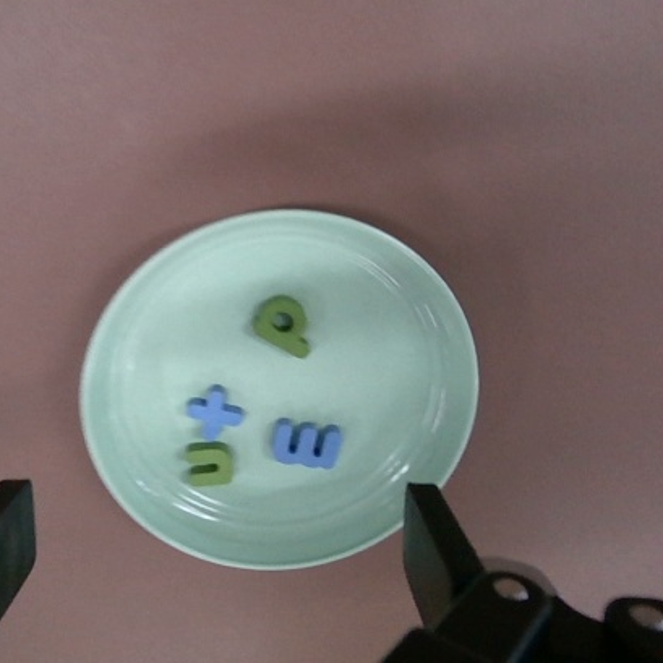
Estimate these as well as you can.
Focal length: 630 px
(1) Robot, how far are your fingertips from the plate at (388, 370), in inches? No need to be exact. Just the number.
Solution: 8
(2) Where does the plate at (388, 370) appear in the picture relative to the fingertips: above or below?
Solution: above
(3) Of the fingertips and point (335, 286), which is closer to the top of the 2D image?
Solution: point (335, 286)
